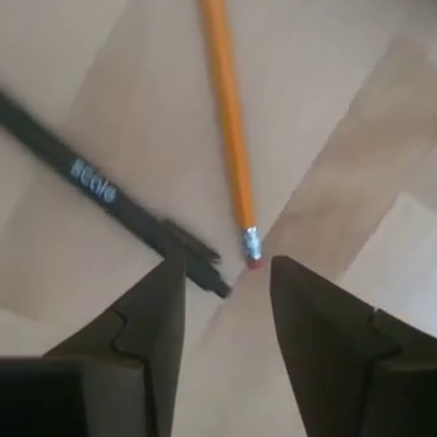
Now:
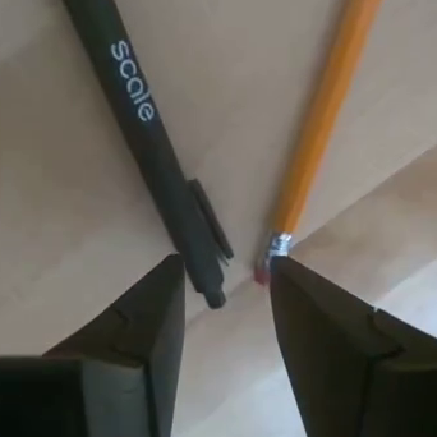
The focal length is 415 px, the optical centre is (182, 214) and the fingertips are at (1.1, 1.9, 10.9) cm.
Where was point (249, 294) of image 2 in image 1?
[250, 277]
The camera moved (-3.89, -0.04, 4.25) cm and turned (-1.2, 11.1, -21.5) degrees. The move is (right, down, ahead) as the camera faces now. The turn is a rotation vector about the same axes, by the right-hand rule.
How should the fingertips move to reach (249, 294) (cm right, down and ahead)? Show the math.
In image 1: (250, 277)
Lens distortion: small
Without the rotation = (250, 277) rotated by (1.2, -11.1, 21.5) degrees = (145, 273)
Shift in x = 145 - 249 = -104 px
Pixels from centre = 145 - 182 = -37 px
Depth = (focal length * move right - pixels from centre * move ahead) / shift = (415 * (-3.89) - (-37) * 4.25) / (-104) = (-1614.35 - (-157.25)) / (-104) = -1457.1 / (-104) = 14.0 cm
Right of the camera = (x - centre x) * depth / focal length = (249 - 182) * 14.0 / 415 = 2.3 cm
Down from the camera = (y - centre y) * depth / focal length = (294 - 214) * 14.0 / 415 = 2.7 cm
Offset = (right, down, depth) - fingertips = (2.3, 2.7, 14.0) - (1.1, 1.9, 10.9) = (1.2, 0.8, 3.1) cm
Would closing now pinch that exact spot? no
